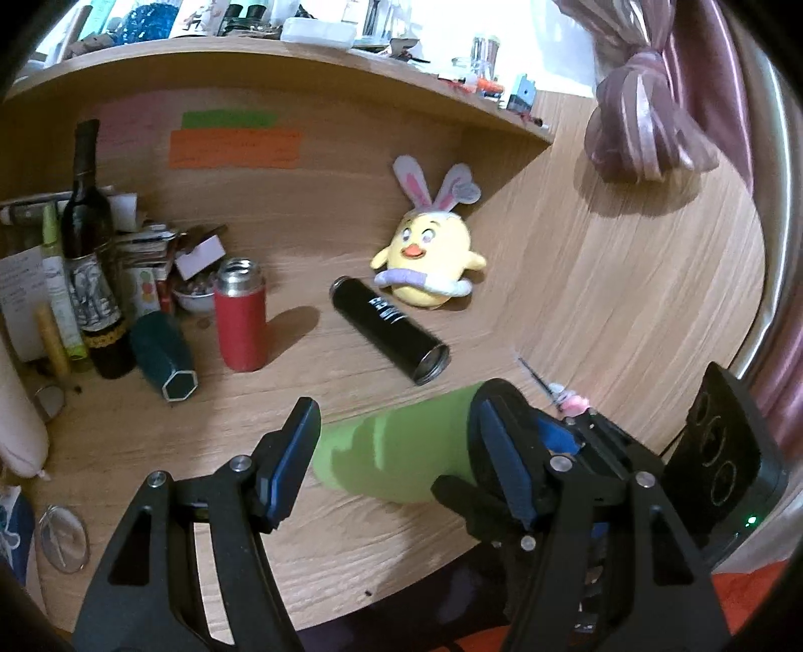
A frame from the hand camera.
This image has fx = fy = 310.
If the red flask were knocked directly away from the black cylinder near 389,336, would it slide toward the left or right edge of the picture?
left

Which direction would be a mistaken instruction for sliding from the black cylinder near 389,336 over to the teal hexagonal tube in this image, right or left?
right

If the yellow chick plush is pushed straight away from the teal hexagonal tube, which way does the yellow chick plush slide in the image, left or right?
right

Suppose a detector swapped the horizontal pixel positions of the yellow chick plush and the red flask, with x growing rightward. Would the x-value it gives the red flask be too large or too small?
too large

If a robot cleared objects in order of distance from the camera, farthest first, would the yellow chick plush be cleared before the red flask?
yes

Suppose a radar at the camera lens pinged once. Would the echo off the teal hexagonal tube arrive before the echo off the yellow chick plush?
yes

